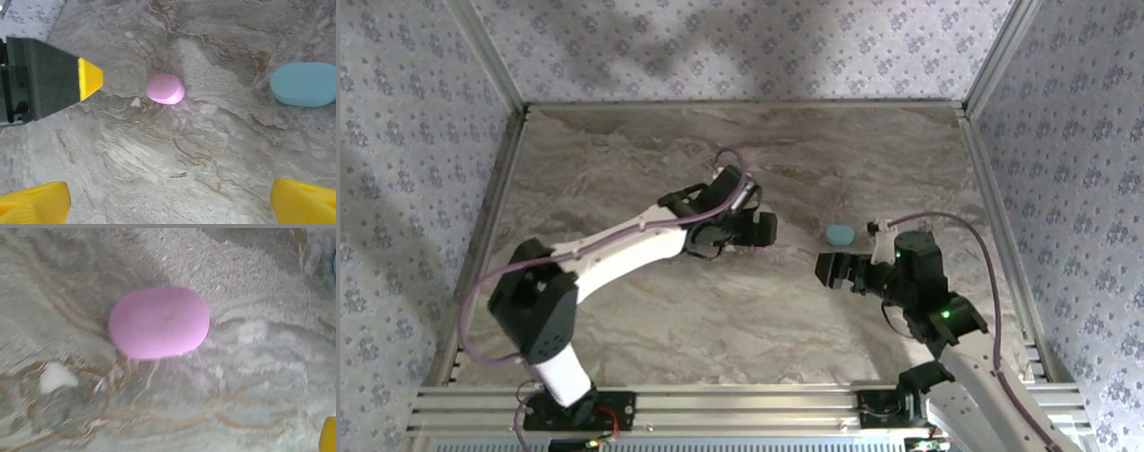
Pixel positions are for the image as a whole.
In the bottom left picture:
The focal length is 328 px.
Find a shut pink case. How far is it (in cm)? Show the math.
Pixel: (159, 322)
Endpoints: (108, 330), (209, 315)
Size in the image = sqrt((209 - 108)^2 + (330 - 315)^2) = 102 px
True size ≈ 6.1 cm
Depth = focal length * true size / size in the image = 328 * 6.1 / 102 = 19.6 cm
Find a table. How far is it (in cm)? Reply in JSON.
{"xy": [6, 240], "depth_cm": 19.8}
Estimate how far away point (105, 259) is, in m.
0.210
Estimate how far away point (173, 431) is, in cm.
20.9
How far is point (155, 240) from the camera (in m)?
0.218
